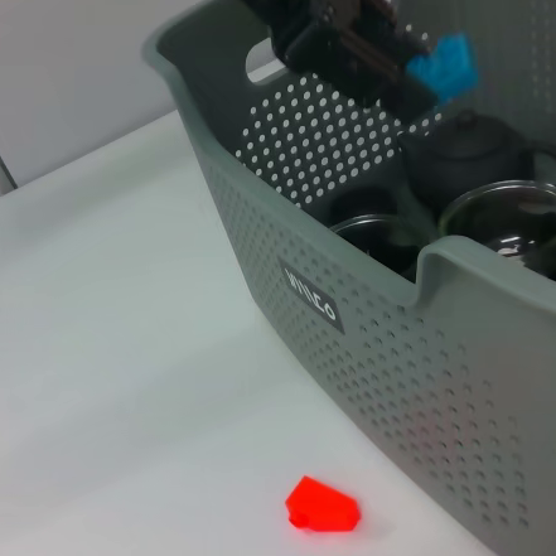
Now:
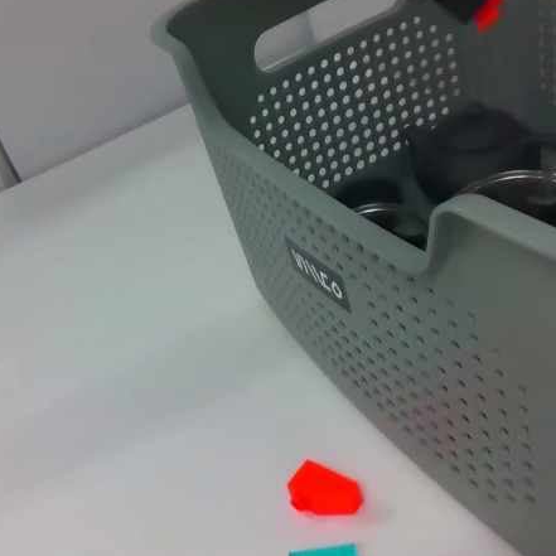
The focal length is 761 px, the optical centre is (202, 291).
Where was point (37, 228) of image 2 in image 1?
[33, 238]
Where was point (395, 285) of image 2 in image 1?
[386, 313]
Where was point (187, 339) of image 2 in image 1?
[184, 352]
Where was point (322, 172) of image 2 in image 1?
[316, 180]
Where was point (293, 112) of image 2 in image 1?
[285, 123]
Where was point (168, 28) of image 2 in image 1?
[158, 48]
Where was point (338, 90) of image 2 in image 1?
[330, 99]
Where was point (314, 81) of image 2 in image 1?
[306, 92]
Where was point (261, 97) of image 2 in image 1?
[253, 110]
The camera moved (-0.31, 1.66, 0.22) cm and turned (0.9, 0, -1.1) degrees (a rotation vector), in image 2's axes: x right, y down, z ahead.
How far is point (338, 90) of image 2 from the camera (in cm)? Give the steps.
Match in image 1: (330, 99)
Lens distortion: small
Corrected for the turn = (330, 99) rotated by (-0.9, 0, 1.1) degrees = (333, 114)
Disparity in y = 114 - 90 = 24 px
Pixels from centre = 114 - 291 = -177 px
Depth = (focal length × move down - pixels from centre × move ahead) / disparity = (761 × 1.66 - (-177) × 0.22) / 24 = (1263.26 - (-38.94)) / 24 = 1302.2 / 24 = 54.3 cm
